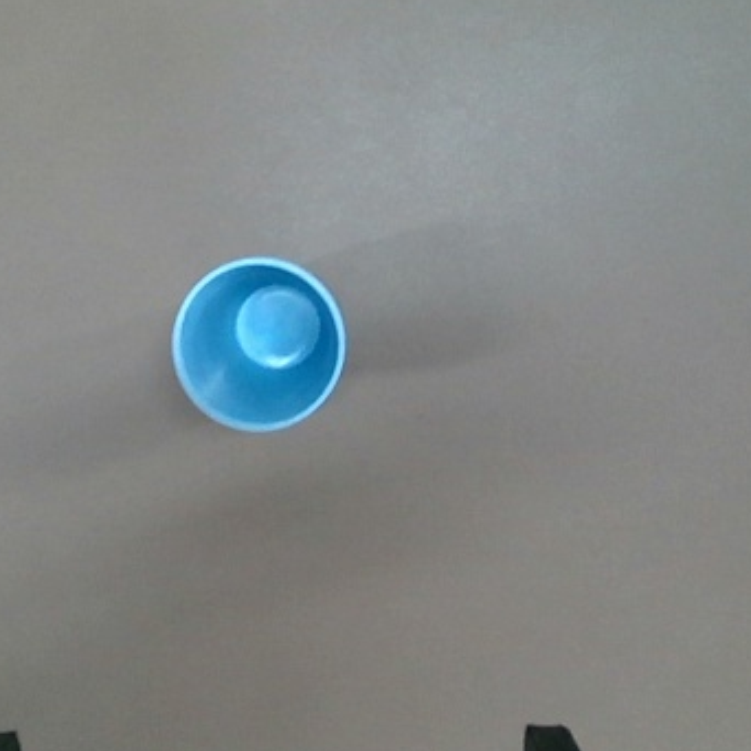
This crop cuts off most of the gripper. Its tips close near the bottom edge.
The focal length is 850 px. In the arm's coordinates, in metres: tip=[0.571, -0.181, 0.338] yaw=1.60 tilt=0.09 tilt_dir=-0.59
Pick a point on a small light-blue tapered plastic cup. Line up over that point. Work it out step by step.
Small light-blue tapered plastic cup: at (260, 330)
Going straight down, the gripper lands at: (336, 425)
Offset right in the image ≈ -0.043 m
Offset up in the image ≈ 0.057 m
Image right, in the arm's axes = (cos(yaw), sin(yaw)) = (cos(1.60), sin(1.60)) = (-0.029, 1.000)
Image up, in the arm's axes = (-sin(yaw), cos(yaw)) = (-1.000, -0.029)
Move = offset right × image right + offset up × image up = -0.043 × (-0.029, 1.000) + 0.057 × (-1.000, -0.029) = (-0.056, -0.045) m
Goal = tip + move = (0.571, -0.181) + (-0.056, -0.045) = (0.515, -0.226) m
Distance to move = √((-0.056)² + (-0.045)²) = 0.072 m
Lined up to begin with (within 0.02 m)? 0.072 ≥ 0.02, so no
